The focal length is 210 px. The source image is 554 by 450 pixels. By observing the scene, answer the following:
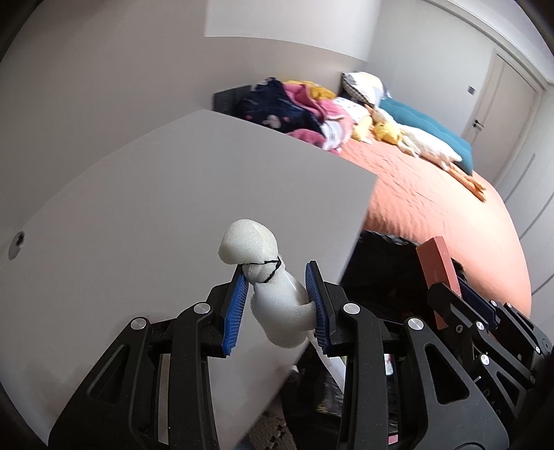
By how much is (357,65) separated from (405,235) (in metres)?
1.873

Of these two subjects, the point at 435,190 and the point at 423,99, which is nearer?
the point at 435,190

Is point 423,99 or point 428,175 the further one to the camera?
point 423,99

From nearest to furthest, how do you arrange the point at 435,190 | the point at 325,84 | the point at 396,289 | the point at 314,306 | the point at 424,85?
the point at 314,306 → the point at 396,289 → the point at 435,190 → the point at 325,84 → the point at 424,85

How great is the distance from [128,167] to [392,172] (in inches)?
43.88

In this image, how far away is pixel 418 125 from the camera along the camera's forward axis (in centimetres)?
134.2

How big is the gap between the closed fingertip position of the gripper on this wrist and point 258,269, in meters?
0.031

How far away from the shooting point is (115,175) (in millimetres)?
301

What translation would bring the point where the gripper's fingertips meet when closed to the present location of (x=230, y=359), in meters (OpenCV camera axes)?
(-0.044, 0.092, 0.033)

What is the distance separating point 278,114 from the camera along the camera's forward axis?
57.4cm

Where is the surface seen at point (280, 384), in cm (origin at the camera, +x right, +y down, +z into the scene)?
(0.2, 14.9, 15.3)

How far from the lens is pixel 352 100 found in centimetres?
156.3

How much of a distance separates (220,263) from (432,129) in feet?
6.254

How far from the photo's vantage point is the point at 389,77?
1.980 metres

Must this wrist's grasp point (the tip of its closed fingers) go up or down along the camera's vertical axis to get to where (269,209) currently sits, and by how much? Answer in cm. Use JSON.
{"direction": "up", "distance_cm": 5.1}

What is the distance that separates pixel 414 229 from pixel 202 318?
90.1 cm

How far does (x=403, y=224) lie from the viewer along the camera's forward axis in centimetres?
76.4

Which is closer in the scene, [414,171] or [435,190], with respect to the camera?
[435,190]

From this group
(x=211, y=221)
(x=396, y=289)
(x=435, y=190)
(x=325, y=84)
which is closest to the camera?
(x=211, y=221)

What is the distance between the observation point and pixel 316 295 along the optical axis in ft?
0.294

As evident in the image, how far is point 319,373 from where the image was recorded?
0.240 metres

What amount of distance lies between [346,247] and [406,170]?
3.439 feet

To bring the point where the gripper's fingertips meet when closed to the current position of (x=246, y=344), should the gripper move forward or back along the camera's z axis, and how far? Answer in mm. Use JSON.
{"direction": "forward", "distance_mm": 45}

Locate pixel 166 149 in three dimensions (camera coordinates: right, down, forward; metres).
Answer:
(-0.222, -0.144, 0.368)

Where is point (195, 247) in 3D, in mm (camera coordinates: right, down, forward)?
(-98, 31, 237)

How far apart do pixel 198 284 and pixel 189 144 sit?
301 mm

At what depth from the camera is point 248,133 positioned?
438 mm
